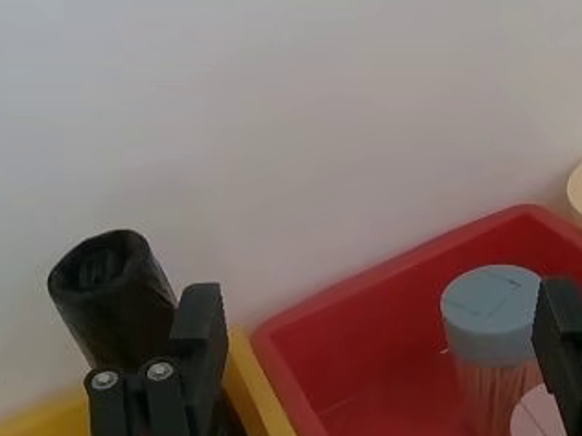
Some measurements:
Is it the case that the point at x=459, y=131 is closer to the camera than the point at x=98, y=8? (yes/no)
no

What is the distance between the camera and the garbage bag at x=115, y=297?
282 mm

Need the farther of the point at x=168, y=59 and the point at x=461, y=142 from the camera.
the point at x=461, y=142

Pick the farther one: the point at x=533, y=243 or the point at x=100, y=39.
the point at x=533, y=243

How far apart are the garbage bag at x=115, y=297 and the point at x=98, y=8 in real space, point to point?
126 mm

